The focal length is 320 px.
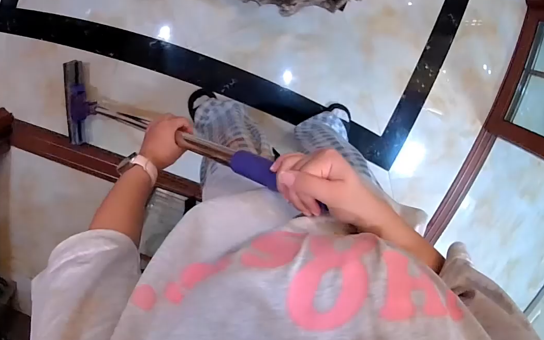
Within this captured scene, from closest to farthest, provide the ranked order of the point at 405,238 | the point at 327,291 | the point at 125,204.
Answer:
the point at 327,291, the point at 405,238, the point at 125,204

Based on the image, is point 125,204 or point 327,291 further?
point 125,204

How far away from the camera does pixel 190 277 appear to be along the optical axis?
26.4cm

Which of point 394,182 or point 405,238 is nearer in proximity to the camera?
point 405,238

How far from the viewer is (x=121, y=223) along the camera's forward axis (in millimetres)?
359

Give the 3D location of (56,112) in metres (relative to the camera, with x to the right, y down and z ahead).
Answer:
(-0.873, -0.270, 1.074)

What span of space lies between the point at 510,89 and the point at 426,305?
1586 mm

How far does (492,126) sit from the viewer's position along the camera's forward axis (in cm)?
133.2

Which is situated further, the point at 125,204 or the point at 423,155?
the point at 423,155

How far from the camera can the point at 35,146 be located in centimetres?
112.0

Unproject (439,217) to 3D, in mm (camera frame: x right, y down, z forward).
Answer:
(882, 220, 1480)

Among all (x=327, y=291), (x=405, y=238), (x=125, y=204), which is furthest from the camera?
(x=125, y=204)

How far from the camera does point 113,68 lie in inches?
43.34

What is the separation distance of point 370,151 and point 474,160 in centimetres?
61.9

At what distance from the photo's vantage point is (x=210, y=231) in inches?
12.08

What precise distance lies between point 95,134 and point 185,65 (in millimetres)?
458

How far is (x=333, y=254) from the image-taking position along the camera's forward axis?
8.96 inches

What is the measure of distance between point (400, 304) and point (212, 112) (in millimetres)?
1024

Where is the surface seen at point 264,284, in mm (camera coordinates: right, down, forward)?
(-5, 80, 213)

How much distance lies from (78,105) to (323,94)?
0.941m

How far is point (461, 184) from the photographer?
144.8cm

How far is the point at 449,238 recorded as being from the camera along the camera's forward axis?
188.7cm

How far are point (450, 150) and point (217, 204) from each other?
1.425 meters
